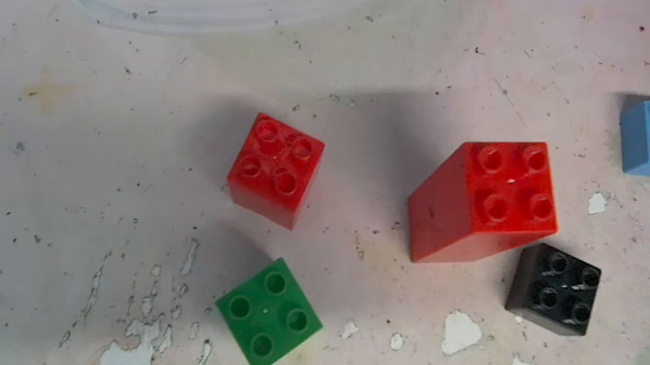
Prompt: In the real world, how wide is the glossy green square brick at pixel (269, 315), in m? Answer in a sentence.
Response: The real-world width of the glossy green square brick at pixel (269, 315) is close to 0.031 m.

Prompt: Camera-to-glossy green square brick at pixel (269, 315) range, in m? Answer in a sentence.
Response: The camera depth at the glossy green square brick at pixel (269, 315) is 0.193 m.

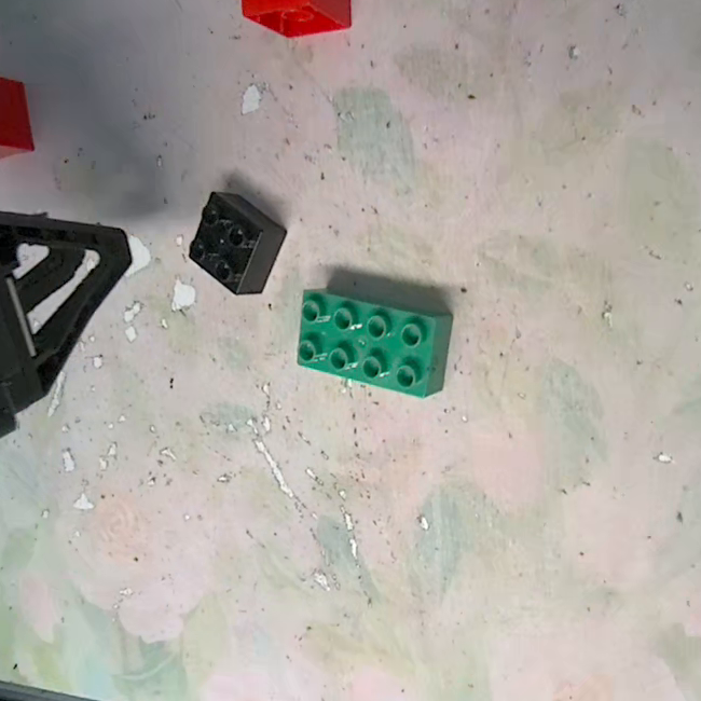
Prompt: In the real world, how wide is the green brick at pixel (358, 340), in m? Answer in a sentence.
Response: The real-world width of the green brick at pixel (358, 340) is close to 0.031 m.

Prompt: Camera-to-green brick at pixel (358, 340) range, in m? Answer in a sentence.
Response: The camera depth at the green brick at pixel (358, 340) is 0.314 m.

